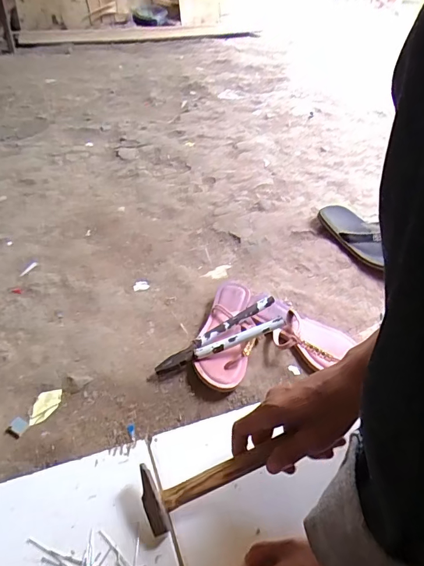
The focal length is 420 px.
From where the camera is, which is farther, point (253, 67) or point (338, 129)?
point (253, 67)

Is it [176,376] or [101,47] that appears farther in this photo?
[101,47]

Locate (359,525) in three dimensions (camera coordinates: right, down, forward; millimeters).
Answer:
(86, 142, 248)

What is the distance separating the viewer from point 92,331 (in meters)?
0.742

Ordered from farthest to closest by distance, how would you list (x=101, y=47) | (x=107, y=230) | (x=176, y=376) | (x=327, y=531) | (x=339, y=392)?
1. (x=101, y=47)
2. (x=107, y=230)
3. (x=176, y=376)
4. (x=339, y=392)
5. (x=327, y=531)

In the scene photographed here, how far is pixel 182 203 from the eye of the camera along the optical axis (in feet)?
3.475

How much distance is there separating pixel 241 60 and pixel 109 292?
1.643 meters

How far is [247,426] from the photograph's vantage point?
1.370 feet

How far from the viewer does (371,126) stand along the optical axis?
54.89 inches

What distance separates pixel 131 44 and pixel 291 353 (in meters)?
2.167

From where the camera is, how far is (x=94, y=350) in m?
0.704

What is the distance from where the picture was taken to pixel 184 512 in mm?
422

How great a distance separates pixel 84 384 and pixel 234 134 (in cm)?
100.4

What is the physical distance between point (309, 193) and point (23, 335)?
0.731 meters

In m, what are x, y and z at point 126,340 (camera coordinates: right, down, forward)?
(-0.148, 0.099, 0.725)

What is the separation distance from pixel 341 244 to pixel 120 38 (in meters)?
2.202

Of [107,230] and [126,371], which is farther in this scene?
[107,230]

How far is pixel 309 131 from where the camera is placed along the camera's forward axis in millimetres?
1397

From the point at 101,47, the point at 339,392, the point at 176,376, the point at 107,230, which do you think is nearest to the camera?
the point at 339,392

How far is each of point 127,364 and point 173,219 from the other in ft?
1.450

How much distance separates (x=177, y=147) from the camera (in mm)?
1281

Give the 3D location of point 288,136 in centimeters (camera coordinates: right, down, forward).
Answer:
(24.8, -47.4, 136.5)

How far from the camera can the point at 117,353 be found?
27.52 inches
